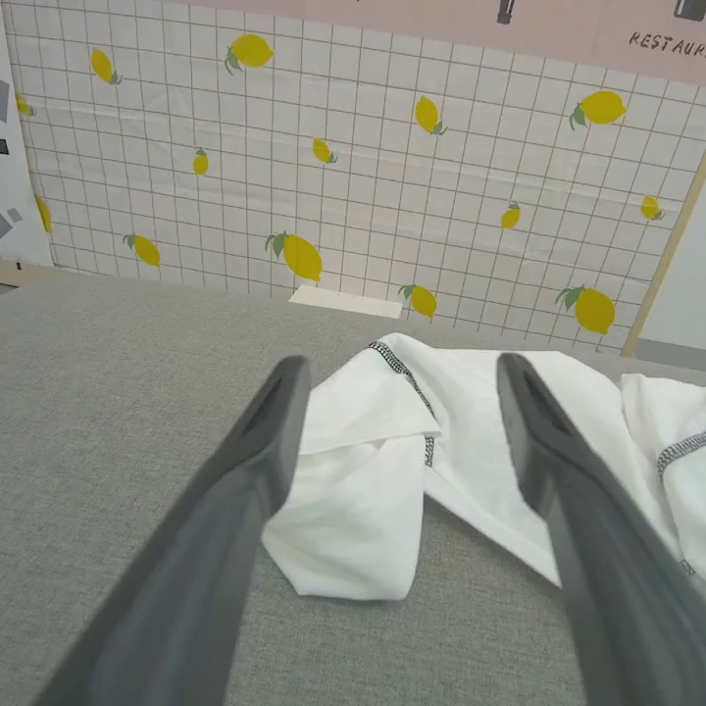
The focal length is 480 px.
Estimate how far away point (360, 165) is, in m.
0.892
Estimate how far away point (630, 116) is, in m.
0.786
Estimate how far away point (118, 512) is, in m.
0.247
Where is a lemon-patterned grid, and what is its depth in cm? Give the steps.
Pixel: (393, 189)
Edges: (25, 117), (675, 223)
Size in pixels = √((675 − 25)² + (223 − 117)²) = 659 px
Real size ≈ 124.7 cm
Distance = focal length × real size / size in pixels = 480 × 124.7 / 659 = 90.8 cm
